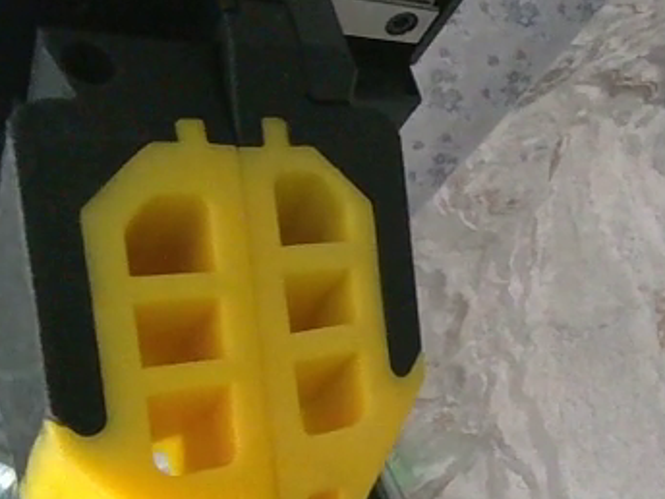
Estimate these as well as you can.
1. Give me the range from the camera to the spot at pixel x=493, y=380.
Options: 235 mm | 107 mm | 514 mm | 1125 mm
514 mm
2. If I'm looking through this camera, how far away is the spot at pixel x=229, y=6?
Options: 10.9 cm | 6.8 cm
10.9 cm
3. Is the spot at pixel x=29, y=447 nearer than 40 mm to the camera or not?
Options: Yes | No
No
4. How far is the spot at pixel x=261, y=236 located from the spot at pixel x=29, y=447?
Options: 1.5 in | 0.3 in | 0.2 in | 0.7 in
1.5 in
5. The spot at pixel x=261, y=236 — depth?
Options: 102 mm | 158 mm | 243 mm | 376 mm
102 mm
